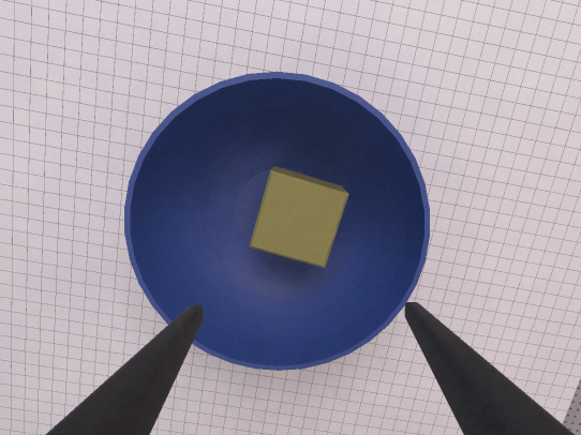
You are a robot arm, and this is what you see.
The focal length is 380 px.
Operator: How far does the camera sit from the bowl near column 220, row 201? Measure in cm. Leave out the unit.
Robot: 25.3
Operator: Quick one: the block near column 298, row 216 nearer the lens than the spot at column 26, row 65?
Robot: Yes.
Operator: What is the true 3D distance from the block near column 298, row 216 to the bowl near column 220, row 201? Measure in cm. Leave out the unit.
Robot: 6.9
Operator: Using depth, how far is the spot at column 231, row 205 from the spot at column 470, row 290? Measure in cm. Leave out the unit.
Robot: 18.2
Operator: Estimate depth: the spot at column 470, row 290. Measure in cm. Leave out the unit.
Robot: 26.7
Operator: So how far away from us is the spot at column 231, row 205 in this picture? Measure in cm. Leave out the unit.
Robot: 25.5
